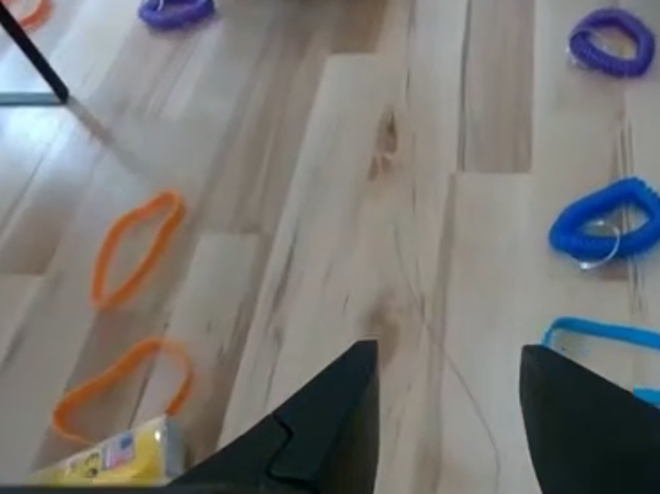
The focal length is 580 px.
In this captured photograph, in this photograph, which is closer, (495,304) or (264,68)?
(495,304)

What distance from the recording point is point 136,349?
29.7cm

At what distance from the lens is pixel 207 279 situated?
1.019ft

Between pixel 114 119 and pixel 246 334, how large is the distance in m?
0.203

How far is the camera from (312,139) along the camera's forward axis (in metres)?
0.350

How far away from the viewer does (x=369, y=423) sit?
88mm

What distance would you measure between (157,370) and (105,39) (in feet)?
0.956

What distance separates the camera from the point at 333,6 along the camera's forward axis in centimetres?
42.1

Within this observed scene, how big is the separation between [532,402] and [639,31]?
0.316 meters

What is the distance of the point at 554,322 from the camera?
9.58 inches

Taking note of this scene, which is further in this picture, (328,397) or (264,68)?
(264,68)

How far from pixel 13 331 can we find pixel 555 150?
0.306 meters

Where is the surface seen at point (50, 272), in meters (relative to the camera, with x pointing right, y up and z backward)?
(-0.156, -0.015, -0.342)

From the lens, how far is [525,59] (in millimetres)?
345

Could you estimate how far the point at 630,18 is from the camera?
0.332 meters

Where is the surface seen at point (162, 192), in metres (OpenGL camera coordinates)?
(-0.097, 0.031, -0.355)

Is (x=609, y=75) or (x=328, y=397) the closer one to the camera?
(x=328, y=397)
